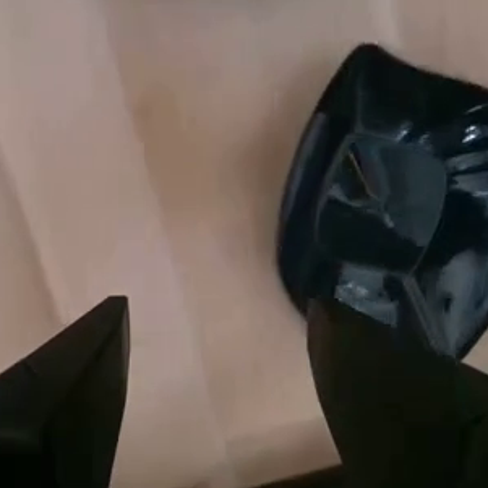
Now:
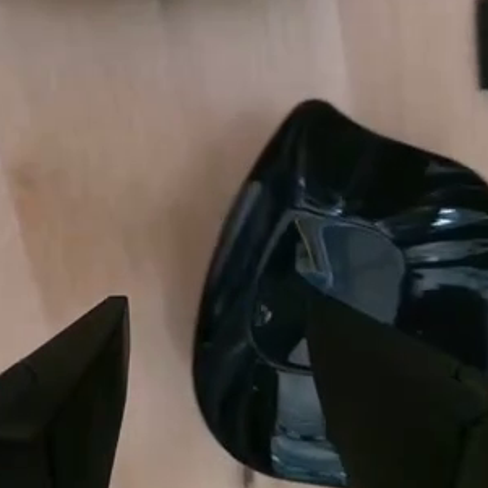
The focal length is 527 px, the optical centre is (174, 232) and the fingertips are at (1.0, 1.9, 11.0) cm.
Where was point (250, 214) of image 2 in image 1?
[317, 139]
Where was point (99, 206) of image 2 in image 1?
[200, 136]
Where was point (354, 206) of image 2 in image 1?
[402, 129]
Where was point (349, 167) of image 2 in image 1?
[398, 98]
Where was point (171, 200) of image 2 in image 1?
[255, 128]
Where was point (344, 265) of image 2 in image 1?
[395, 170]
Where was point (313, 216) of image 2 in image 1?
[370, 139]
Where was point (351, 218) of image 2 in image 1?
[400, 140]
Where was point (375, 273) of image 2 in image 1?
[420, 177]
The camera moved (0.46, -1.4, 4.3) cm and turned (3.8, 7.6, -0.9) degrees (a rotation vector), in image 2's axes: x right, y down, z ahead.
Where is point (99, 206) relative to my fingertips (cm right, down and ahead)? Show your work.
Match in image 1: (200, 136)
Lens distortion: small
With the camera's turn undone = (200, 136) rotated by (-3.8, -7.6, 0.9) degrees = (131, 171)
Parallax in y = 171 - 206 = -35 px
Pixels from centre = 171 - 232 = -61 px
Depth = (focal length × move down - pixels from centre × move ahead) / parallax = (527 × (-1.4) - (-61) × 4.3) / (-35) = (-737.8 - (-262.3)) / (-35) = -475.5 / (-35) = 13.6 cm
Right of the camera = (x - centre x) × depth / focal length = (99 - 174) × 13.6 / 527 = -1.9 cm
Down from the camera = (y - centre y) × depth / focal length = (206 - 232) × 13.6 / 527 = -0.7 cm
From the fingertips = (right, down, depth) - fingertips = (-1.9, -0.7, 13.6) - (1.0, 1.9, 11.0) = (-2.9, -2.6, 2.6) cm
Would the fingertips close on that exact spot? no
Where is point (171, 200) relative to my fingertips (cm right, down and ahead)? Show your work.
Match in image 1: (255, 128)
Lens distortion: small
With the camera's turn undone = (255, 128) rotated by (-3.8, -7.6, 0.9) degrees = (185, 166)
Parallax in y = 166 - 200 = -34 px
Pixels from centre = 166 - 232 = -66 px
Depth = (focal length × move down - pixels from centre × move ahead) / parallax = (527 × (-1.4) - (-66) × 4.3) / (-34) = (-737.8 - (-283.8)) / (-34) = -454 / (-34) = 13.4 cm
Right of the camera = (x - centre x) × depth / focal length = (171 - 174) × 13.4 / 527 = -0.1 cm
Down from the camera = (y - centre y) × depth / focal length = (200 - 232) × 13.4 / 527 = -0.8 cm
From the fingertips = (right, down, depth) - fingertips = (-0.1, -0.8, 13.4) - (1.0, 1.9, 11.0) = (-1.1, -2.7, 2.4) cm
Would the fingertips close on that exact spot? no
